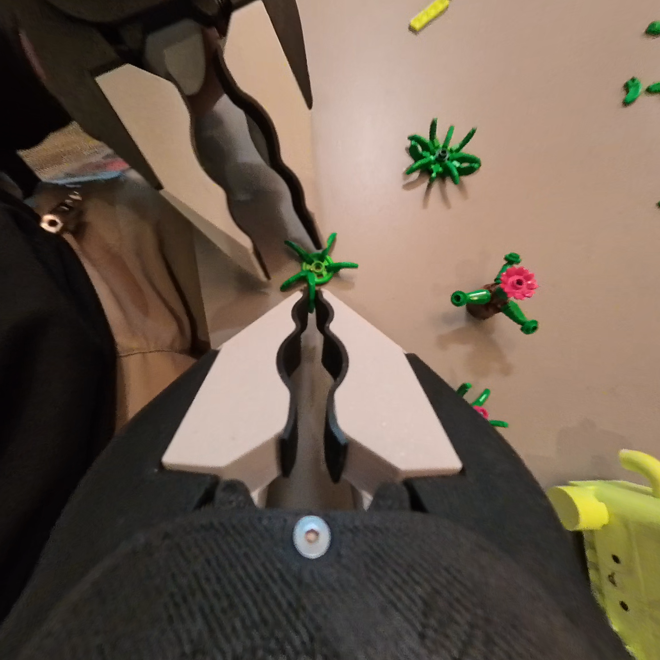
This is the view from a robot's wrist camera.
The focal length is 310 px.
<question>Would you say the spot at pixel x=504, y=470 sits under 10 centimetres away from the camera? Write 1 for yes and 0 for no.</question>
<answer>1</answer>
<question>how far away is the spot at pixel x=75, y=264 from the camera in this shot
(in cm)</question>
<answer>Around 20.2 centimetres.</answer>
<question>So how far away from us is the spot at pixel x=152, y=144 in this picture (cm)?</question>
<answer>About 11.9 centimetres from the camera.</answer>
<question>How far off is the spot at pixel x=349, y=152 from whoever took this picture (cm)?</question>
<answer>19.6 centimetres, roughly.</answer>
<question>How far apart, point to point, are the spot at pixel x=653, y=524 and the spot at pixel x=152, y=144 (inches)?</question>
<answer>My estimate is 9.2 inches.</answer>
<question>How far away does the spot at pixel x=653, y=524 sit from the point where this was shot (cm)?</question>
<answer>Looks like 12.1 centimetres.</answer>
